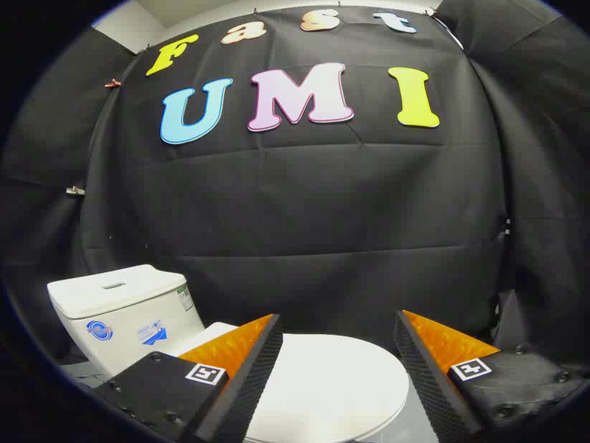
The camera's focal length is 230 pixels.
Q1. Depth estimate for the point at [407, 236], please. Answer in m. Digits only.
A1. 0.677

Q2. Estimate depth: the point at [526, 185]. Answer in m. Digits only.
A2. 0.489

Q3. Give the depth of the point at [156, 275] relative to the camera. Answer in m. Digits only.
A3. 0.509

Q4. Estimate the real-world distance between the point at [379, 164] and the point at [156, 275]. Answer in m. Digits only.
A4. 0.745

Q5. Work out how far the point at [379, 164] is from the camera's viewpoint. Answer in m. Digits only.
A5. 0.694

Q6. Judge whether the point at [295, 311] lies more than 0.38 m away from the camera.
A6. Yes.

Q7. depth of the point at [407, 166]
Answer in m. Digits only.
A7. 0.680

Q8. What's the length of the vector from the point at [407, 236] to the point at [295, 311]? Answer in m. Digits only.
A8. 0.462

